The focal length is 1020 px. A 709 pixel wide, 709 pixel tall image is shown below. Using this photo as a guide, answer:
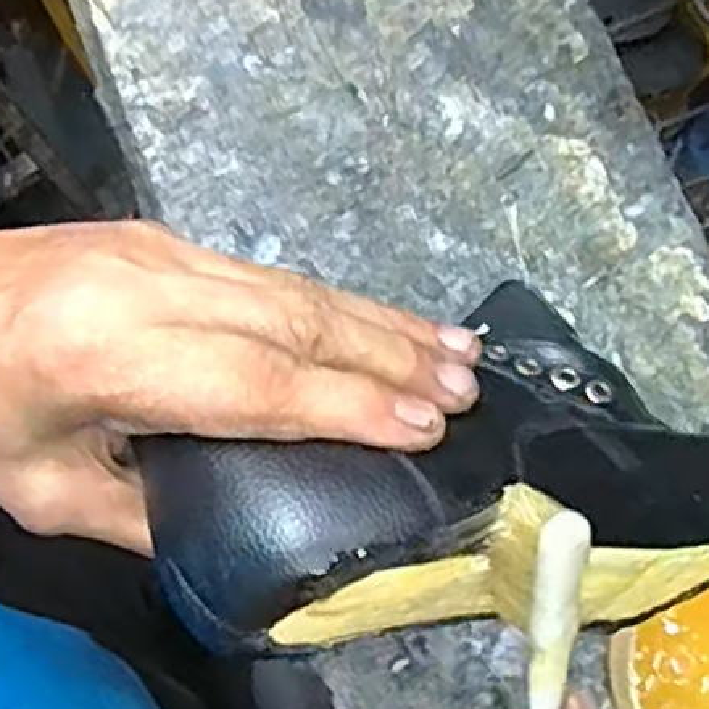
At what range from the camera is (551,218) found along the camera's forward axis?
27.17 inches

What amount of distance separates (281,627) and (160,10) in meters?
0.571

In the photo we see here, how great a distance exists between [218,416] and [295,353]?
26 mm

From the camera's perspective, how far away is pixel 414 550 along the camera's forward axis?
268mm

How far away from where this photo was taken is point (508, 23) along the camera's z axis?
73.3 cm

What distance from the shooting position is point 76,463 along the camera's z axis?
0.991 feet

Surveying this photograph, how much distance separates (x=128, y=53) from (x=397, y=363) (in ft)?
1.696

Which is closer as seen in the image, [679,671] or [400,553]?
[400,553]

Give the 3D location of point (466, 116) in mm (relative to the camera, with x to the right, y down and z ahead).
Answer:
(80, -165, 712)

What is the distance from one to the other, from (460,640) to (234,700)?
61.8 centimetres

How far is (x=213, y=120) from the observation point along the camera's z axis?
2.333 ft

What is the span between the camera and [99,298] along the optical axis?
0.277m

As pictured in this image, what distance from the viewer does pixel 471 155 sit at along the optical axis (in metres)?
0.704

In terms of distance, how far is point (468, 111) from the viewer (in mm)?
713

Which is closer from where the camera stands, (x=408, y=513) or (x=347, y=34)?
(x=408, y=513)

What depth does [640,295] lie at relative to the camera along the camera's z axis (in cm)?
67.2

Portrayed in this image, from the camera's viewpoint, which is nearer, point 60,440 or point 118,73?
point 60,440

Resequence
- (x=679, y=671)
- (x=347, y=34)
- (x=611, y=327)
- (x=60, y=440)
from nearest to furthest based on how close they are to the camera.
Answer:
(x=60, y=440) → (x=679, y=671) → (x=611, y=327) → (x=347, y=34)

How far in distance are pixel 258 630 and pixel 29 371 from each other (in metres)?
0.091

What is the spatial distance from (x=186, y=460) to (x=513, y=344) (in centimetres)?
14.0

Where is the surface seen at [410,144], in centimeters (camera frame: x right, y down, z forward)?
(4.0, -14.4, 70.5)

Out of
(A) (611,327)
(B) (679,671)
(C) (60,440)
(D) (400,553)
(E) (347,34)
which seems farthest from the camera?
(E) (347,34)

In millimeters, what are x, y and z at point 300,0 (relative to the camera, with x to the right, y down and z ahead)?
(-36, -251, 743)
